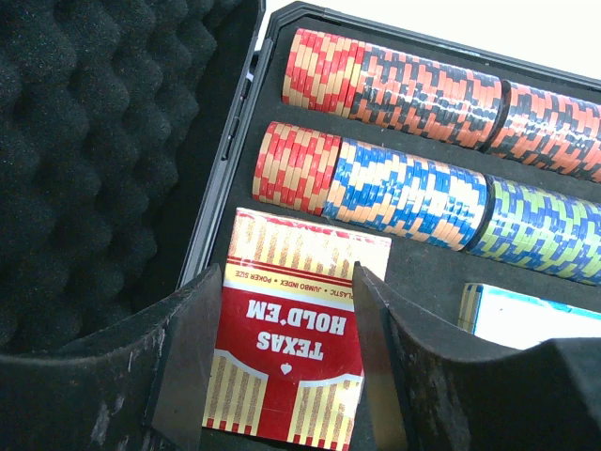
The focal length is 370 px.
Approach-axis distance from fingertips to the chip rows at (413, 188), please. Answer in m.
about 0.035 m
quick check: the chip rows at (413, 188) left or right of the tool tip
right
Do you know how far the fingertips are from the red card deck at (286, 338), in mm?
about 25 mm
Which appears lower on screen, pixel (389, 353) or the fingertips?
pixel (389, 353)
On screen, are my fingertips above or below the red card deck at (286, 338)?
above
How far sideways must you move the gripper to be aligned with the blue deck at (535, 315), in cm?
right 10.6 cm
